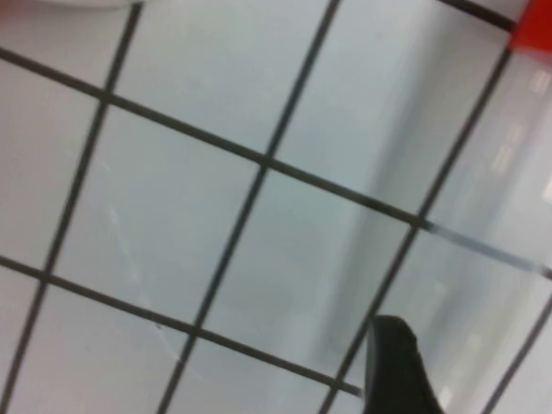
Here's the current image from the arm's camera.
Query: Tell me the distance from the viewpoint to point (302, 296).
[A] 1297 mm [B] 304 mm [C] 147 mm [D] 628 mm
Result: C
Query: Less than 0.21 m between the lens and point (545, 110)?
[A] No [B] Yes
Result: B
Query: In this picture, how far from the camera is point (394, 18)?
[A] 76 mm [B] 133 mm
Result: B
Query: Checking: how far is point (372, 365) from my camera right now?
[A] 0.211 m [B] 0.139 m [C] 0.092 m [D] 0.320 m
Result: C
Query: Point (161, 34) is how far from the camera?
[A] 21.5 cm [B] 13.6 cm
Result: B
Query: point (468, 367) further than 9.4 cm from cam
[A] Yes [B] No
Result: A
